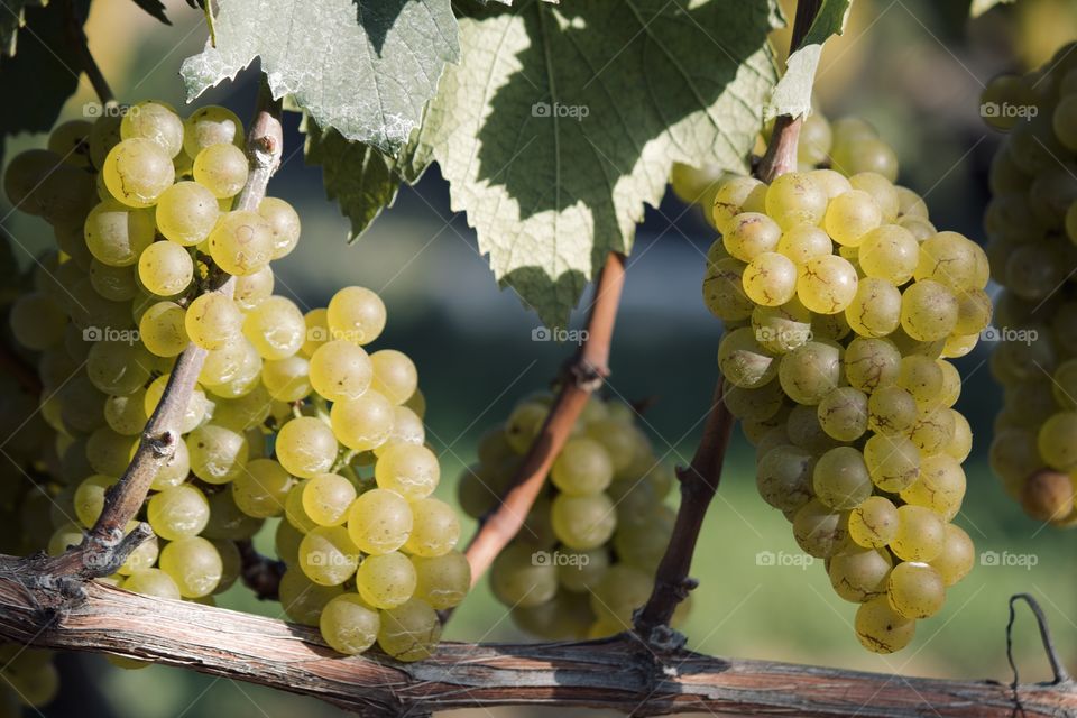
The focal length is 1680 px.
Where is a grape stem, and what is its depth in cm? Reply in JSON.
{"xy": [177, 388], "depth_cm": 36.5}
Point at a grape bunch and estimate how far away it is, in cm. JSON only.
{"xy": [852, 369], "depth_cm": 37.4}
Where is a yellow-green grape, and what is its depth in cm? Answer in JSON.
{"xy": [138, 172], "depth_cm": 36.9}
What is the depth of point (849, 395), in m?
0.371
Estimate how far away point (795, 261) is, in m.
0.375
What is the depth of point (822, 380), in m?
0.372
